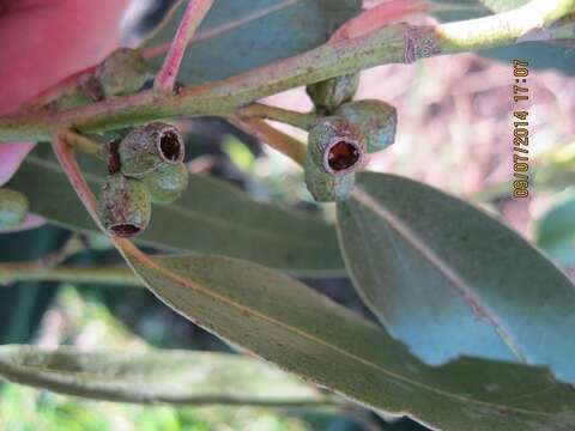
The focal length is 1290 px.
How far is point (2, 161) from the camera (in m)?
0.18
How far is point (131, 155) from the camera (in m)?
0.15
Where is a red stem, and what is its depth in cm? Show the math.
Location: (76, 175)
Edges: (54, 133), (104, 231)
Size in the image = √((104 - 54)² + (231 - 133)²) = 110 px
Actual size ≈ 1.3 cm
Depth = focal length · actual size / size in the image = 1290 · 1.3 / 110 = 15.2 cm
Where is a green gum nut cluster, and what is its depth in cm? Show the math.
Location: (141, 177)
Edges: (112, 234), (169, 125)
Size in the image = √((169 - 112)² + (234 - 125)²) = 123 px
Actual size ≈ 1.4 cm
Depth = focal length · actual size / size in the image = 1290 · 1.4 / 123 = 14.7 cm
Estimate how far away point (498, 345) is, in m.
0.18
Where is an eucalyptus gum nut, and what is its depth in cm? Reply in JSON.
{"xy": [150, 149], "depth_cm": 14.4}
